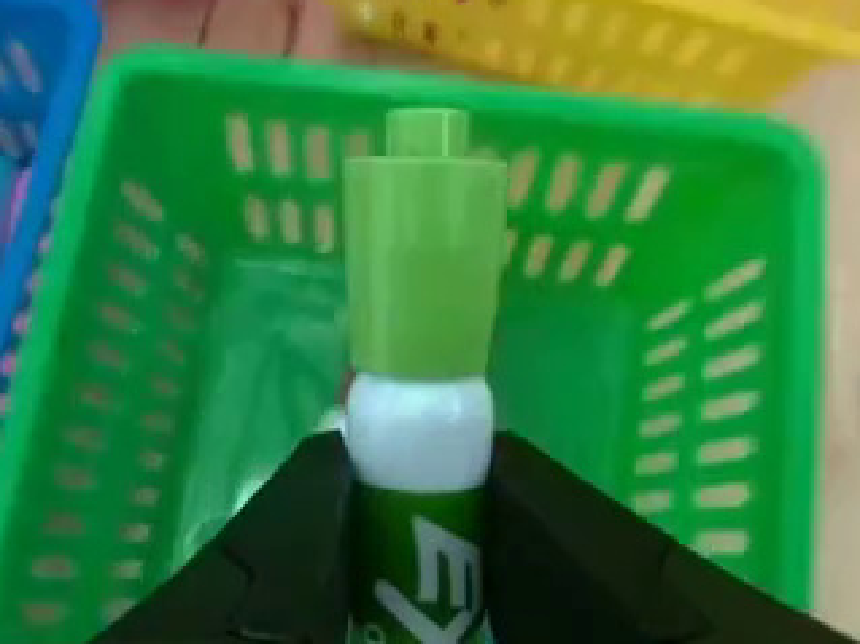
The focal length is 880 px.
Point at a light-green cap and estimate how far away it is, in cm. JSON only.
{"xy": [427, 192], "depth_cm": 8.6}
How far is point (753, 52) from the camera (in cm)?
14.1
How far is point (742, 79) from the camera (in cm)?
15.2
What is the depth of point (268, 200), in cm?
16.6
